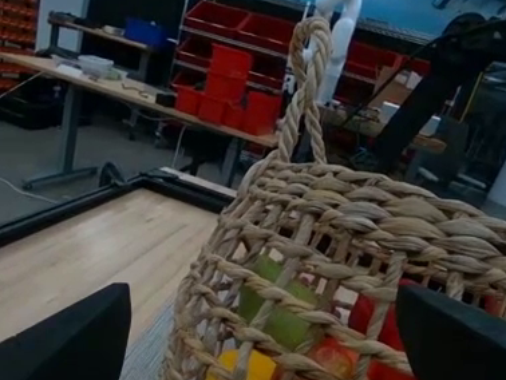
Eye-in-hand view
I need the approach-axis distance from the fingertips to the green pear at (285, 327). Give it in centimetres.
6.2cm

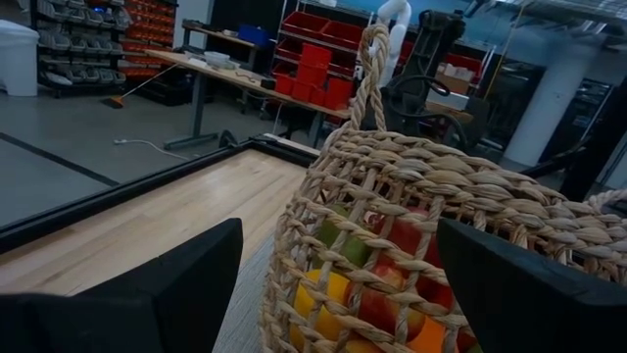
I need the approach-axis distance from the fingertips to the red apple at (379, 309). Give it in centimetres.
4.4cm

